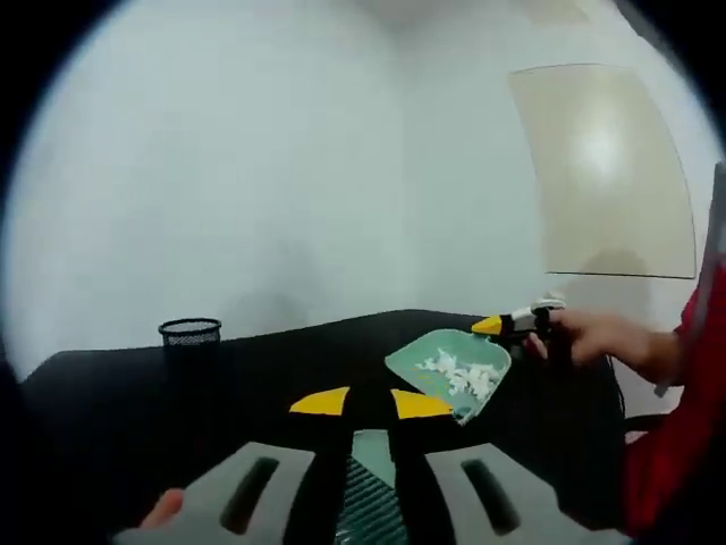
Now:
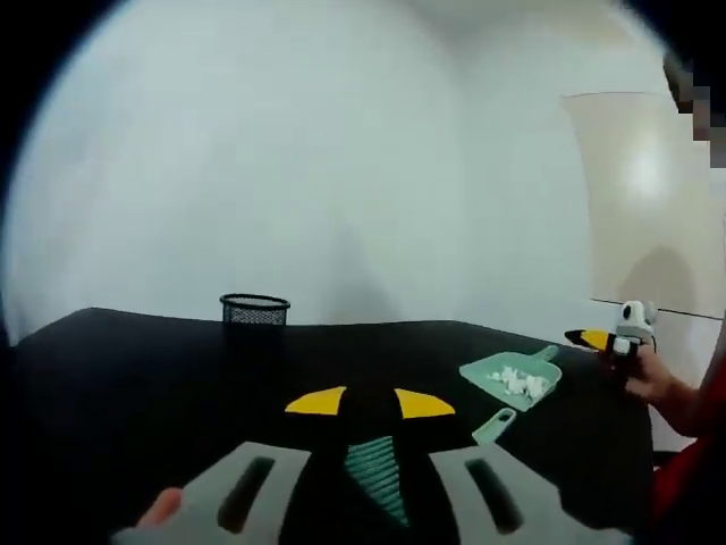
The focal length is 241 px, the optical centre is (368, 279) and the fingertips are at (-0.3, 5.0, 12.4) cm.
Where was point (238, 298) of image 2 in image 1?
[175, 324]
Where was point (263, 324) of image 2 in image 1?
[199, 344]
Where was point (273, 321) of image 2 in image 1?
[208, 341]
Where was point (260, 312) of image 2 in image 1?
[194, 336]
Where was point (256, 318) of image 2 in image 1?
[193, 341]
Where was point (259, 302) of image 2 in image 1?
[193, 327]
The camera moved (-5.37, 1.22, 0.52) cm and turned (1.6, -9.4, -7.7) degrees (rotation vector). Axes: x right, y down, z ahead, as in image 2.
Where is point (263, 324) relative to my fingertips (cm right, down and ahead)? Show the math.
Same point in image 1: (199, 344)
Lens distortion: too large to triangulate
Depth ≈ 23.7 cm
Right of the camera ≈ -11.2 cm
Down from the camera ≈ 4.8 cm
Offset = (right, down, depth) - fingertips = (-11.2, 4.8, 23.7) - (-0.3, 5.0, 12.4) = (-10.9, -0.2, 11.3) cm
Is that point where the fingertips would close? no
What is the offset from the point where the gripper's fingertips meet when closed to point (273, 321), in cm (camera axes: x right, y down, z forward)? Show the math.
Same point in image 1: (208, 341)
Lens distortion: too large to triangulate
Depth ≈ 24.6 cm
Right of the camera ≈ -10.4 cm
Down from the camera ≈ 4.7 cm
Offset = (right, down, depth) - fingertips = (-10.4, 4.7, 24.6) - (-0.3, 5.0, 12.4) = (-10.1, -0.3, 12.2) cm
Is that point where the fingertips would close? no
